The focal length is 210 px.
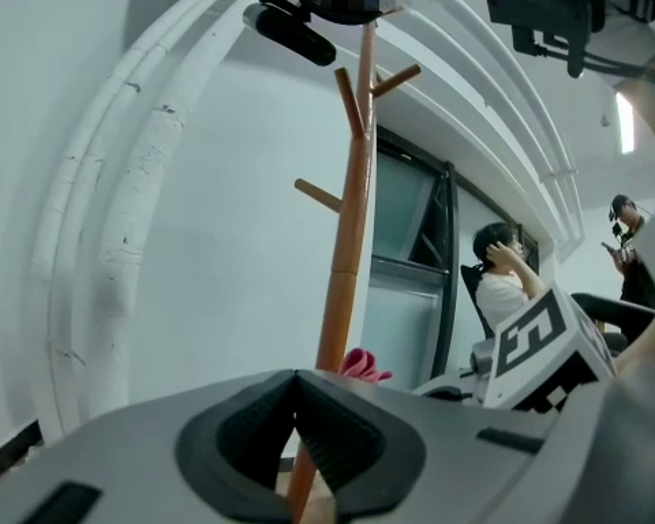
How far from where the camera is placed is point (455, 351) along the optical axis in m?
1.21

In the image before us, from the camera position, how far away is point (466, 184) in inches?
57.22

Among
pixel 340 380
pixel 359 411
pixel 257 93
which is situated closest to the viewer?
pixel 359 411

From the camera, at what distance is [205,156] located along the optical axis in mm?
447

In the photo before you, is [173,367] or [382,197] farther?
[382,197]

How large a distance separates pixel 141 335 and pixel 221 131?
574 mm

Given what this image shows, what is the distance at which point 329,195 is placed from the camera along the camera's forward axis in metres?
0.25

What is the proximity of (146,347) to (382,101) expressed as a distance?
1.38 metres

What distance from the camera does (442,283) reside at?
117.6cm

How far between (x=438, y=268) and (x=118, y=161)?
141.0 cm

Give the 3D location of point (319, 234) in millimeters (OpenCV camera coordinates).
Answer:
(-20, -80, 586)

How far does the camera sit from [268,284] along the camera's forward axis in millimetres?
508

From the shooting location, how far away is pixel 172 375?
37.5 centimetres

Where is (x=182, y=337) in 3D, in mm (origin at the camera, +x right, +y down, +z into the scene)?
(-343, 182, 397)

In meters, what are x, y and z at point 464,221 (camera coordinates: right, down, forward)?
(1.037, -0.306, 1.444)

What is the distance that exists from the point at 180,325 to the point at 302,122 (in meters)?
0.69

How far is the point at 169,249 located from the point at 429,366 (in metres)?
1.40

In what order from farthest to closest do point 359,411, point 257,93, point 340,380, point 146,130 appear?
point 257,93 → point 146,130 → point 340,380 → point 359,411

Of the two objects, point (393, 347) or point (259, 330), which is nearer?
point (259, 330)

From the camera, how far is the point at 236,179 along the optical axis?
0.48 m

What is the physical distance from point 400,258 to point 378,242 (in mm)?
180

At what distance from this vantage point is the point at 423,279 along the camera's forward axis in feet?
3.63

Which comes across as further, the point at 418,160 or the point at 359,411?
the point at 418,160
